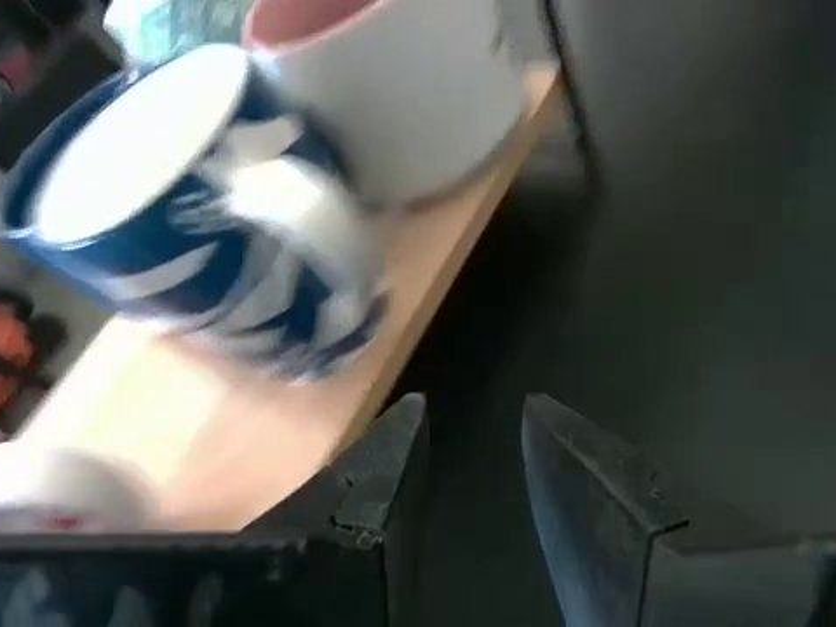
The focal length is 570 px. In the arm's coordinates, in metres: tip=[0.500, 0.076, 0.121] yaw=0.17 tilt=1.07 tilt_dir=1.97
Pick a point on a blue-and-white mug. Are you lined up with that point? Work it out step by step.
Blue-and-white mug: at (195, 194)
Going straight down, the gripper lands at: (582, 563)
Offset right in the image ≈ -0.057 m
Offset up in the image ≈ 0.056 m
Image right, in the arm's axes = (cos(yaw), sin(yaw)) = (cos(0.17), sin(0.17)) = (0.986, 0.169)
Image up, in the arm's axes = (-sin(yaw), cos(yaw)) = (-0.169, 0.986)
Move = offset right · image right + offset up · image up = -0.057 · (0.986, 0.169) + 0.056 · (-0.169, 0.986) = (-0.066, 0.046) m
Target = tip + move = (0.500, 0.076) + (-0.066, 0.046) = (0.434, 0.122) m
Length of the move = √((-0.066)² + 0.046²) = 0.080 m
Lined up (within 0.02 m)? 0.080 ≥ 0.02, so no
